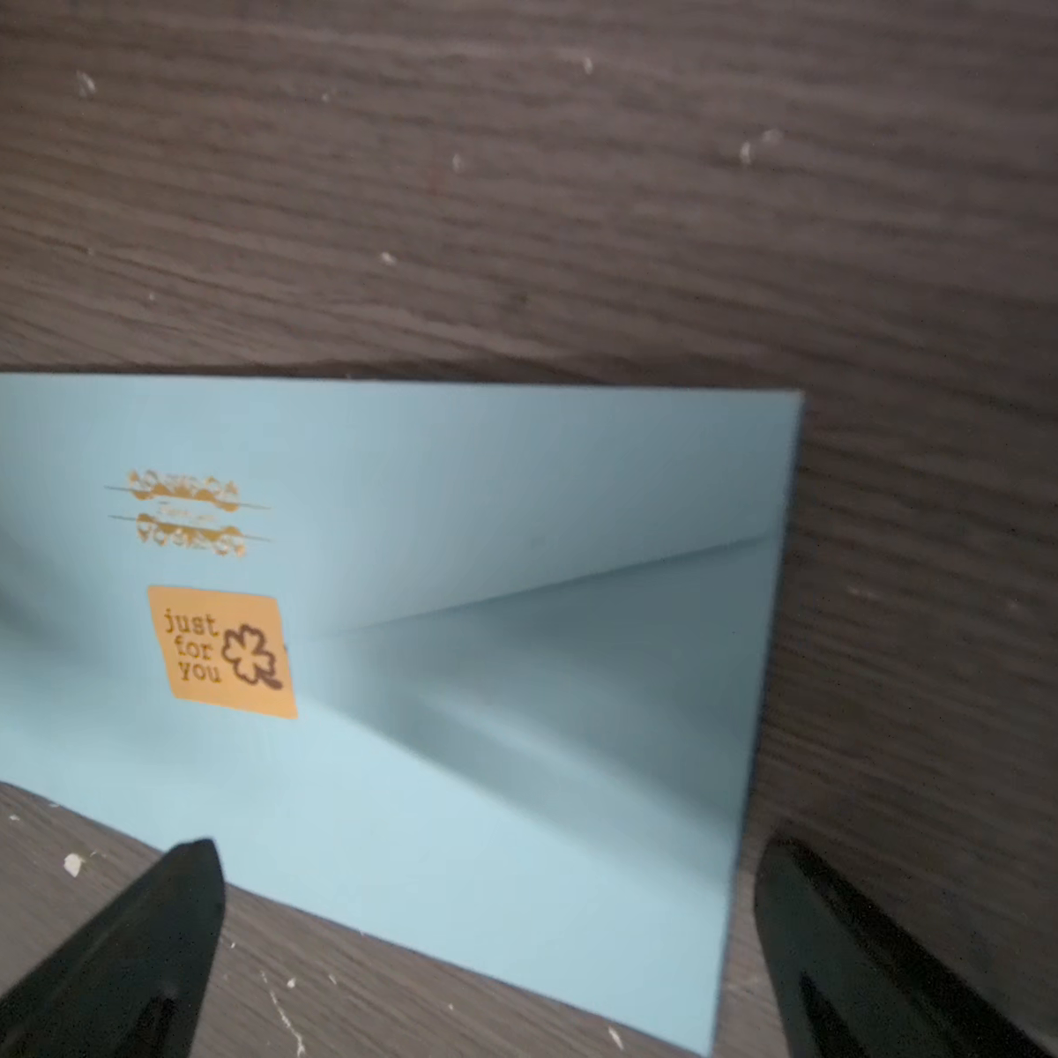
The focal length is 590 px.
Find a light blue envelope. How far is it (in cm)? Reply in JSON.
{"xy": [510, 553], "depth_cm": 9.8}
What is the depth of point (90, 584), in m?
0.141
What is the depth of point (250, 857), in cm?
14.4
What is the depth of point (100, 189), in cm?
11.2
